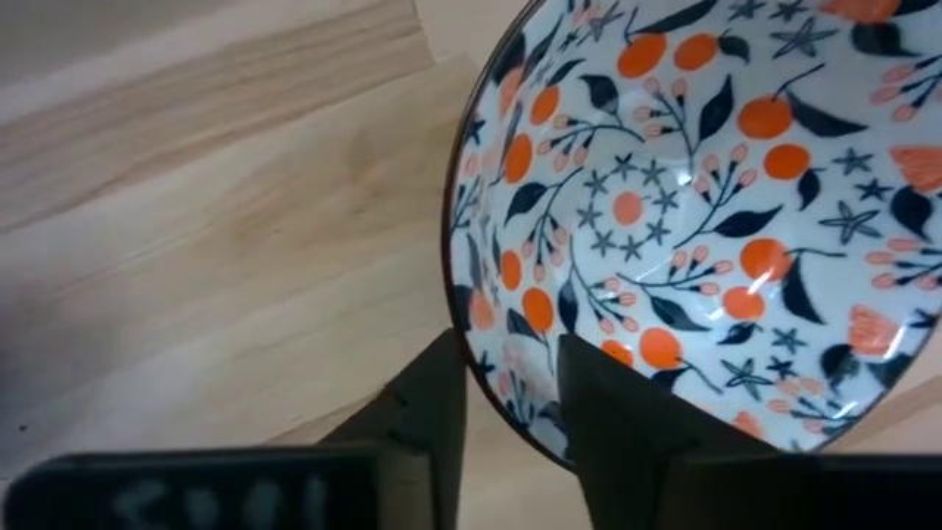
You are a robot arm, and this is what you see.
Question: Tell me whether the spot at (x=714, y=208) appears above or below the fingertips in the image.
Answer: Above.

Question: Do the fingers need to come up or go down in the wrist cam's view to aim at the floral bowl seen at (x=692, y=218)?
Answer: Up.

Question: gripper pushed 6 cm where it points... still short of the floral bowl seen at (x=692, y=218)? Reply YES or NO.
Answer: NO.

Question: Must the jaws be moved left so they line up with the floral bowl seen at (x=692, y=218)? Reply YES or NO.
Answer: NO.

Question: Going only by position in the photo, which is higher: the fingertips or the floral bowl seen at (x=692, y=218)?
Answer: The floral bowl seen at (x=692, y=218).

